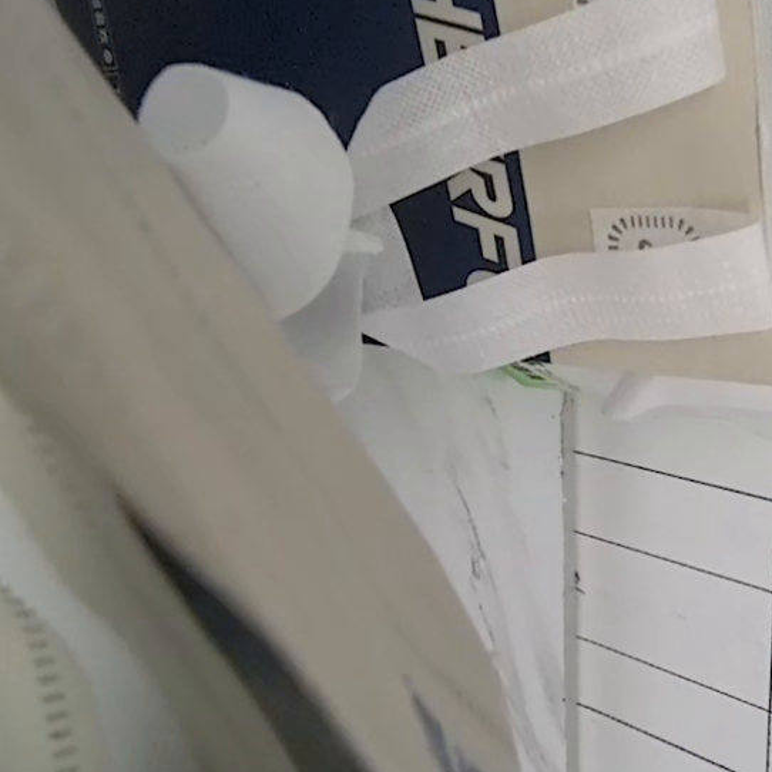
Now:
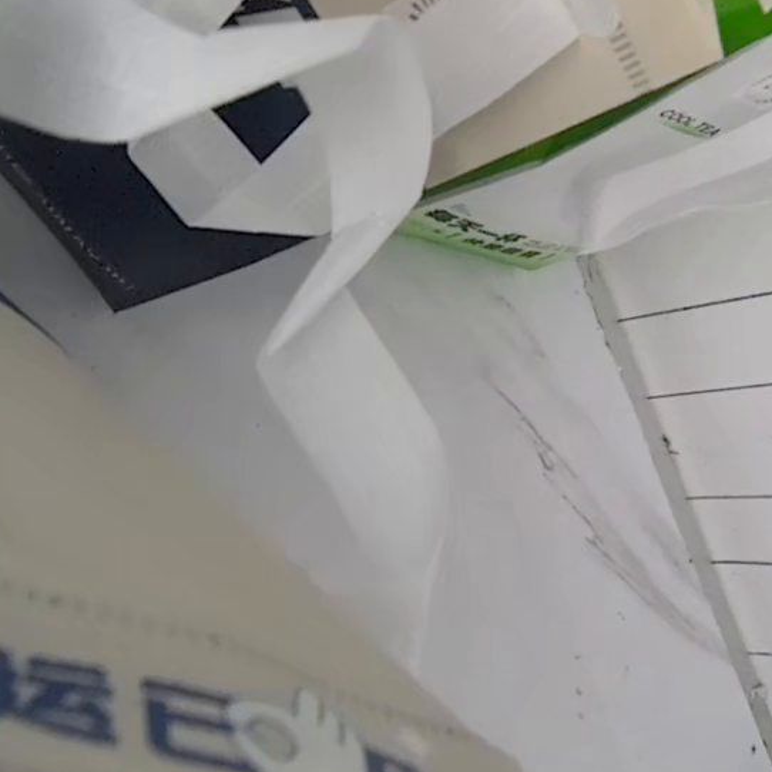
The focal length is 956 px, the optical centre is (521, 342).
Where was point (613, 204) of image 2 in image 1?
[655, 392]
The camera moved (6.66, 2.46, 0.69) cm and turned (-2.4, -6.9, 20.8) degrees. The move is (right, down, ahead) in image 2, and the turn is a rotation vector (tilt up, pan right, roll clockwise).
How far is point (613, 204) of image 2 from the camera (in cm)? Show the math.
Match in image 1: (655, 392)
Lens distortion: small, but non-square pixels can throw off triangulation
Depth ≈ 38.7 cm
